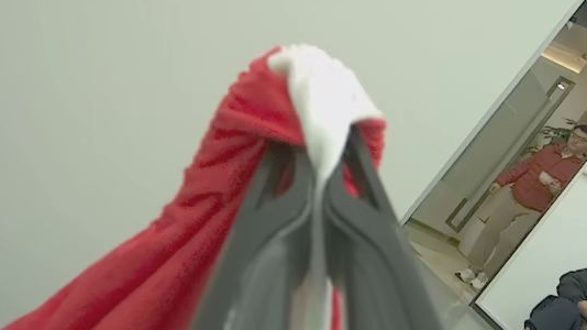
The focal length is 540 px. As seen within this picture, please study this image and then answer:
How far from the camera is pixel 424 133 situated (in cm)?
96.1

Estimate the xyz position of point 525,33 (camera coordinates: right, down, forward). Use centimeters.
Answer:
(42.8, -24.2, 95.1)

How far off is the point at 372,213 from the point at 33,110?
1.837 ft

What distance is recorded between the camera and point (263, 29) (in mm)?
651

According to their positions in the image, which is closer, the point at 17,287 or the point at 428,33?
the point at 17,287

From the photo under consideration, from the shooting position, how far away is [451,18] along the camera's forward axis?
0.823 m

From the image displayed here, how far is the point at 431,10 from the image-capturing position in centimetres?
78.8

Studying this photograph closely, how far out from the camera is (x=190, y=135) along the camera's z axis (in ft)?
2.256

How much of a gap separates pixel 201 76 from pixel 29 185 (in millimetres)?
231

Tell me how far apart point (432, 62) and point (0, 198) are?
0.647m

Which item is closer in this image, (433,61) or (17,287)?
(17,287)

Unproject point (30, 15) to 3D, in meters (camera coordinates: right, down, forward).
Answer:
(-0.253, -0.143, 0.498)

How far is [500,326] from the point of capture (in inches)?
134.81

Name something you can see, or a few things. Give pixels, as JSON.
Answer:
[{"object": "garment", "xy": [298, 98]}]

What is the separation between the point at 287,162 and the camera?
0.095 m

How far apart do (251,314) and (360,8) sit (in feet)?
2.284

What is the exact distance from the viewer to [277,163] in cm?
9.4

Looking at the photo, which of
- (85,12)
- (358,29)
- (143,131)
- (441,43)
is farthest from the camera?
(441,43)
